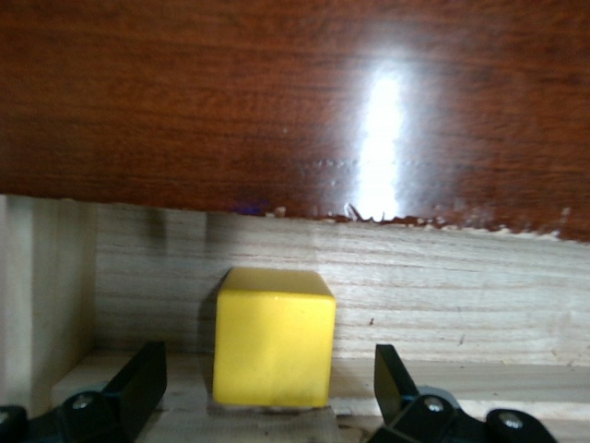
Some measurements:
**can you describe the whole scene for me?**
a yellow block sits in a pale wooden drawer or compartment, between two black gripper fingers at the bottom of the view. above it is a glossy reddish-brown wooden surface with a chipped edge and a bright reflection of light.

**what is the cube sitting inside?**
an open wooden drawer or compartment

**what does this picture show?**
a close view from a gripper of a yellow block in a light wood compartment below a shiny dark brown wooden panel.

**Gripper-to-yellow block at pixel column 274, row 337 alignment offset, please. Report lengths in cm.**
0.1 centimeters to the right / 1.3 centimeters up.

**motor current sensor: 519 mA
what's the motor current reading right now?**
519 mA

